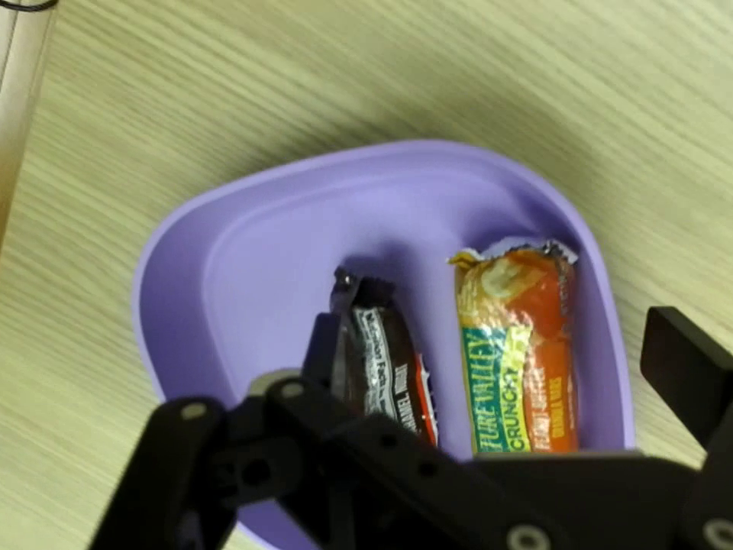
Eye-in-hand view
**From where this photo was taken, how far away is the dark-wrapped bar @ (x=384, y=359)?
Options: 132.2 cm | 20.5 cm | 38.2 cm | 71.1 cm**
20.5 cm

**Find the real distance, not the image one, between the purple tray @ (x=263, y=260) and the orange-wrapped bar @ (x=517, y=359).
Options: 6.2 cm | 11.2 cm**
11.2 cm

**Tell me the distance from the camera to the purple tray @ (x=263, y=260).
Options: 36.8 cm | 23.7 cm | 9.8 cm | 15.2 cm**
23.7 cm

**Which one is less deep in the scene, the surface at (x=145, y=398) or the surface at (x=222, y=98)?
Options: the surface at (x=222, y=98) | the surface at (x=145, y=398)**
the surface at (x=222, y=98)

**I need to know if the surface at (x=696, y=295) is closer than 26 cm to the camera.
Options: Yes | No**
Yes

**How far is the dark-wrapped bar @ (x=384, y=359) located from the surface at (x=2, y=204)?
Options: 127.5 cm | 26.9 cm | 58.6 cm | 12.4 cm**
127.5 cm

